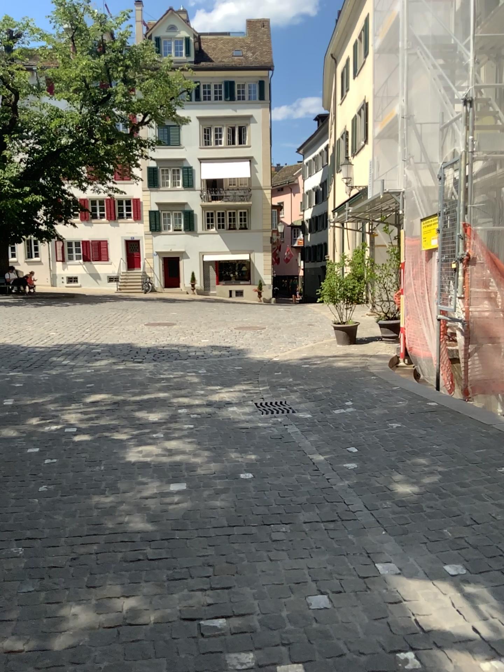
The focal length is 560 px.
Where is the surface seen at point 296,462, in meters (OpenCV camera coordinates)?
(0.32, 0.95, 4.16)

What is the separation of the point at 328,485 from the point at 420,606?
1.37 m

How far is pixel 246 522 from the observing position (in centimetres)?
314

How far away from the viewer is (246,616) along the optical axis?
2275 mm

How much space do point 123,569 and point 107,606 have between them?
289 mm

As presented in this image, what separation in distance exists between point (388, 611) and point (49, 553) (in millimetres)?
1643

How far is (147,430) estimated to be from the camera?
4.88 m

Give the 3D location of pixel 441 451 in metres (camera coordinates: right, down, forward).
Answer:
(1.42, 0.89, 4.22)

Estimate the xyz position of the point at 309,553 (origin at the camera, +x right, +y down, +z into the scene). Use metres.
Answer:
(0.28, 1.10, 2.80)

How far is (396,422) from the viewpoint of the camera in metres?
4.97

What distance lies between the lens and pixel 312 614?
2.29 meters

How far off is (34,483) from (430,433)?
3.08 meters

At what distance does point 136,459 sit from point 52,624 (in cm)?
195

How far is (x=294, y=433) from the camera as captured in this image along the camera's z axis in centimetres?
485

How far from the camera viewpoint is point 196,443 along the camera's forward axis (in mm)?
4555

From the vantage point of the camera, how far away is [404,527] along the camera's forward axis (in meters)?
3.07

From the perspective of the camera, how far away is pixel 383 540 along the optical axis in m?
2.93
